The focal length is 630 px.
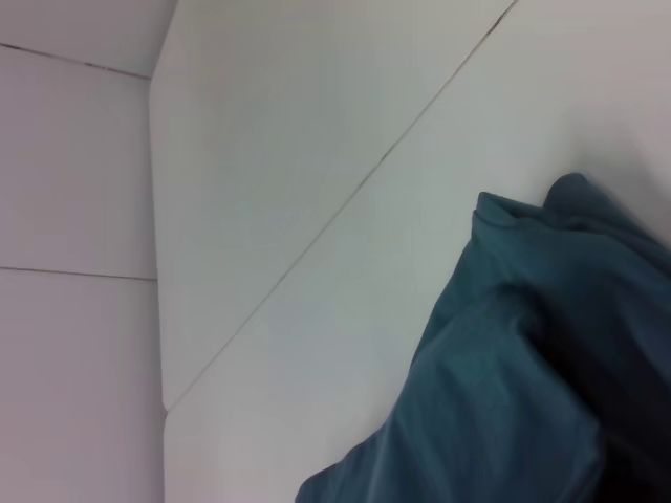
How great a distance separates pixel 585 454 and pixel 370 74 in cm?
29.8

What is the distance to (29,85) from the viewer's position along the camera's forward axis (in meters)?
1.02

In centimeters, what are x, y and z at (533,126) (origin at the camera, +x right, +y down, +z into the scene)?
(9.3, -6.3, 31.1)

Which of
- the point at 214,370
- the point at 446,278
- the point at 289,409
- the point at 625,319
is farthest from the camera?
the point at 214,370

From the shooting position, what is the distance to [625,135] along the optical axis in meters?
0.27

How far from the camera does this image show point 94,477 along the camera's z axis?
0.84 metres

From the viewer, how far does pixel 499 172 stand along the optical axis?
32.8 centimetres

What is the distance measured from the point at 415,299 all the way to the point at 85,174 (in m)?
0.79

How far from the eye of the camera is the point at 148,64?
3.620 feet

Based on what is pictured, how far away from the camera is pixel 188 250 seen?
83.8 centimetres

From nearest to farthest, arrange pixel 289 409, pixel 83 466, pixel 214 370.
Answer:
pixel 289 409 → pixel 214 370 → pixel 83 466

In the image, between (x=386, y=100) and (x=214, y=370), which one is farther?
(x=214, y=370)

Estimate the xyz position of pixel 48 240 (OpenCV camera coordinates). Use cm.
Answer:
(-42.9, -2.1, 94.1)

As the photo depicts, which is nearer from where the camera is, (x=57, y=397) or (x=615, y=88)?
(x=615, y=88)

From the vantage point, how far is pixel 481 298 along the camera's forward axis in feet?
1.02

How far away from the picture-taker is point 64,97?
1.05 metres

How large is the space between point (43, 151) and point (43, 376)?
35.7 cm

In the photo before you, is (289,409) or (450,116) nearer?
(450,116)

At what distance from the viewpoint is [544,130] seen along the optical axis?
0.999ft

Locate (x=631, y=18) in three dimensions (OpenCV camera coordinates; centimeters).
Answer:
(12.1, -9.9, 26.8)

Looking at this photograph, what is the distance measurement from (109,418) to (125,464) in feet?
0.22

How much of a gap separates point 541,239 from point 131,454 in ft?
2.47

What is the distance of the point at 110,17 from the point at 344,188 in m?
0.72
